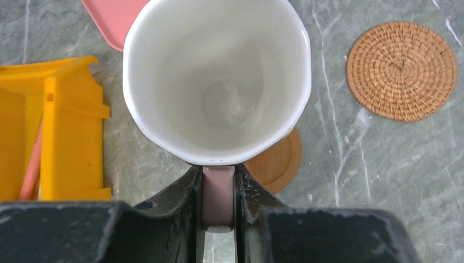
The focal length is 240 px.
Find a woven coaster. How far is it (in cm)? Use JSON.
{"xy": [401, 68], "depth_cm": 22.6}
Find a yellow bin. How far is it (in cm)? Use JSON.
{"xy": [50, 90], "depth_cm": 19.0}
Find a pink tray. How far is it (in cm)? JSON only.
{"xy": [113, 13], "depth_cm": 27.5}
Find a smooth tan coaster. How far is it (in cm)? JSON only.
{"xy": [273, 167], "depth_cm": 23.4}
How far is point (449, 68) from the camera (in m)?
0.222
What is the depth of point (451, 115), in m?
0.222
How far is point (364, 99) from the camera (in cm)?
23.0
